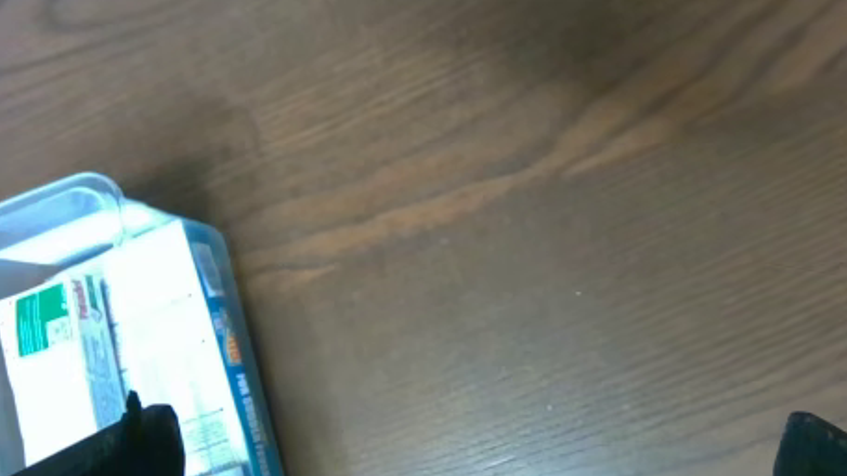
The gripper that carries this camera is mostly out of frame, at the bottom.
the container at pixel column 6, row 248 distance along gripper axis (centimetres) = 21.5
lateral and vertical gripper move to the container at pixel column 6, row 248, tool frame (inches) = left by 10.0 and down by 2.6
